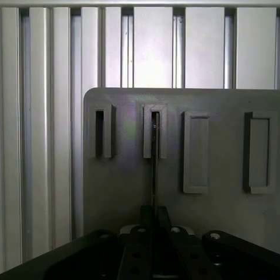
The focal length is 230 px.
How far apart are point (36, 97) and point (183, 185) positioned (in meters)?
0.129

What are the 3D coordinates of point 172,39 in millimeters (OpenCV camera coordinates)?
(25, -77, 177)

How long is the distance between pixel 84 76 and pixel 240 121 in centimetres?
12.2

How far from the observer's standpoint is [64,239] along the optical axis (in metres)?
0.179

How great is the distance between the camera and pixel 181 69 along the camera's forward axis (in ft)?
0.587

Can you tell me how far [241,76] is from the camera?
17.7cm

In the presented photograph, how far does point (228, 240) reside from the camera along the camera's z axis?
9.7 cm

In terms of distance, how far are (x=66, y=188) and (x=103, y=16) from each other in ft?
0.450

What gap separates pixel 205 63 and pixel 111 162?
104 millimetres

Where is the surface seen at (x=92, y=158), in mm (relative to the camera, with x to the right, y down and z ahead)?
(-36, 14, 171)

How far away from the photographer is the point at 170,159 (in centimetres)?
17.1

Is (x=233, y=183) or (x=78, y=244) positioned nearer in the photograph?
(x=78, y=244)

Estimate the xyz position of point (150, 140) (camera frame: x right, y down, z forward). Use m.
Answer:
(0.007, 0.000, 0.151)

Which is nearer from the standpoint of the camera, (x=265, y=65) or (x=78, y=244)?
(x=78, y=244)

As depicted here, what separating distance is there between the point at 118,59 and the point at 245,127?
0.108 m

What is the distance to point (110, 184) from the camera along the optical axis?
6.74 inches

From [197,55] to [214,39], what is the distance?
1.8 centimetres

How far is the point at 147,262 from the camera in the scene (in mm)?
80

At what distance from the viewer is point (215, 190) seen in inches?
6.74

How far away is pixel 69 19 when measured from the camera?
176 millimetres
